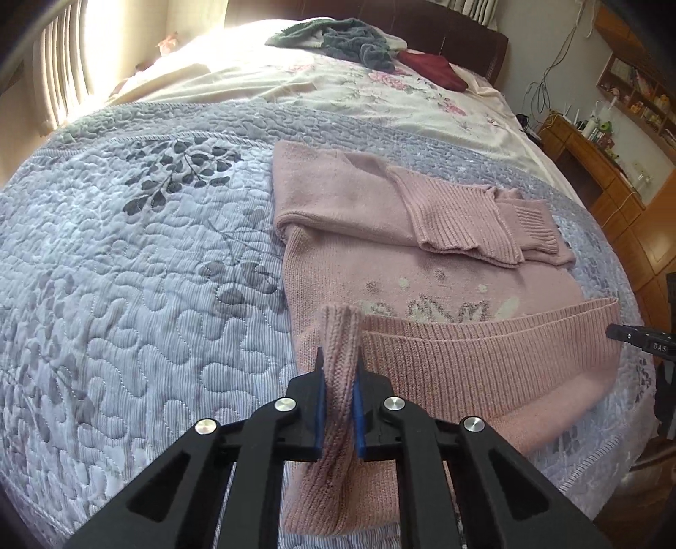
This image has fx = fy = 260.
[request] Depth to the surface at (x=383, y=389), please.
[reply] About 9.8 cm from the camera.
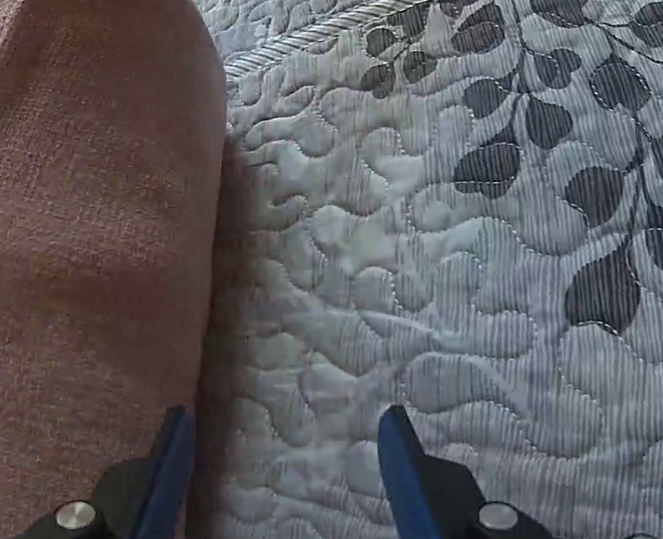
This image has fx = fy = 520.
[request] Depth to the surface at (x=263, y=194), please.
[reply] About 24.3 cm from the camera.
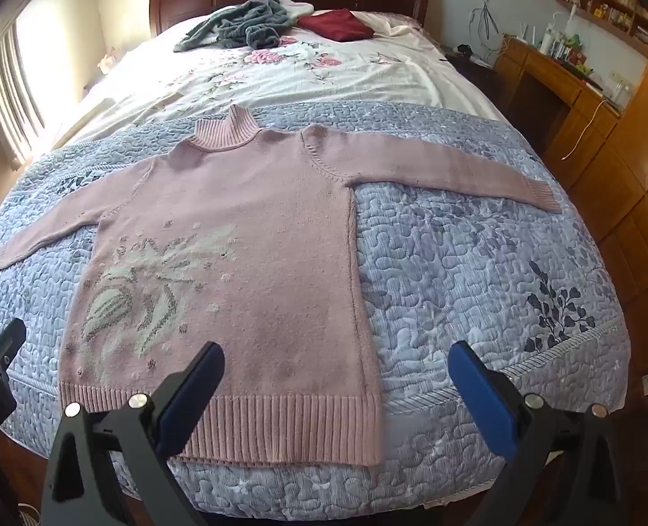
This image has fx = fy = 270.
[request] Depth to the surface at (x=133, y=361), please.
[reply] About 26.4 cm from the camera.
